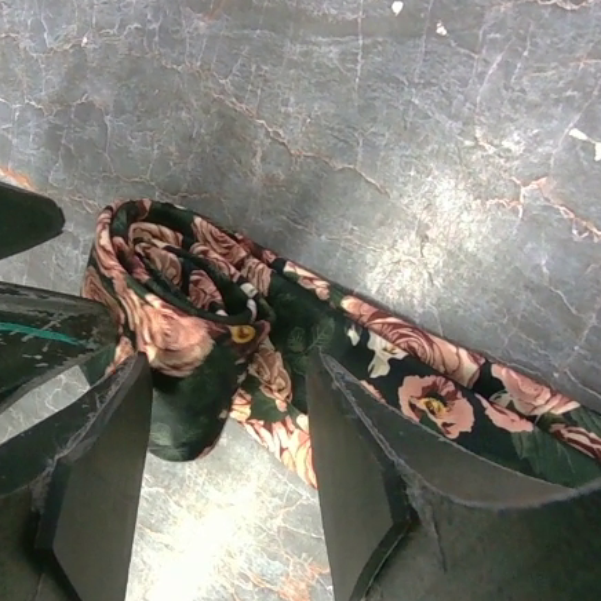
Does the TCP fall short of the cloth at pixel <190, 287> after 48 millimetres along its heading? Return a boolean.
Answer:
false
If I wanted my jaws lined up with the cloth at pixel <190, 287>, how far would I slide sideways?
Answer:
left by 11 millimetres
